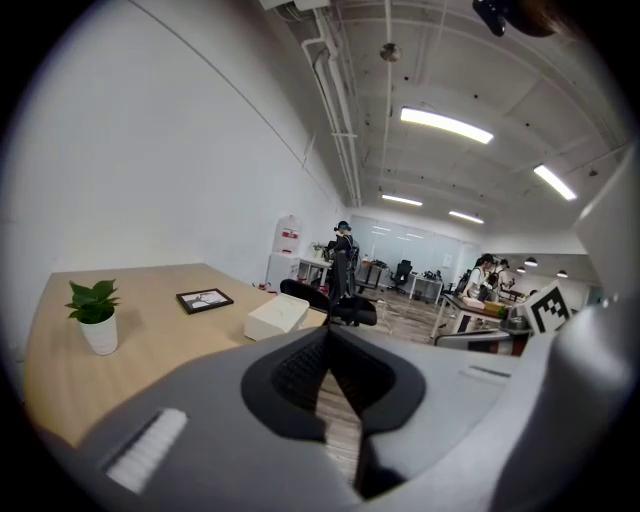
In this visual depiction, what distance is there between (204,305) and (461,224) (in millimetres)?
6536

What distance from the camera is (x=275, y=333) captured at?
1.273ft

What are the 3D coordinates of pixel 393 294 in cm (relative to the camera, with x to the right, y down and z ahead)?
(210.3, 120.0, 412.8)

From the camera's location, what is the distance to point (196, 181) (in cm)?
74.7

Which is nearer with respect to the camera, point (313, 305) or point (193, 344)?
point (193, 344)

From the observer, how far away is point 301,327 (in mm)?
546

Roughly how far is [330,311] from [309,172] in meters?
2.09

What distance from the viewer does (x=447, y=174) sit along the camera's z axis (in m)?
3.14

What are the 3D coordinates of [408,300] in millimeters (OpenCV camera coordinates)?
(2396, 1297, 3756)

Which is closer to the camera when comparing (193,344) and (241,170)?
(193,344)

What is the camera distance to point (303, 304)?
0.61m

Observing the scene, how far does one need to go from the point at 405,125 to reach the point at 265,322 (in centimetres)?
378.4

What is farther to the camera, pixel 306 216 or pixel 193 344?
pixel 306 216

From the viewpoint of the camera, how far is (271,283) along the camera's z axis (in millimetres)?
1790

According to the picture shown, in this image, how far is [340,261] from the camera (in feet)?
5.26

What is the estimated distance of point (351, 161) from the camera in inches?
105.30

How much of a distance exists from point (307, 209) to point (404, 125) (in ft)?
8.67

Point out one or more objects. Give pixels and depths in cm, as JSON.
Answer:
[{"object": "white box", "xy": [278, 316], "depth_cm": 46.8}]
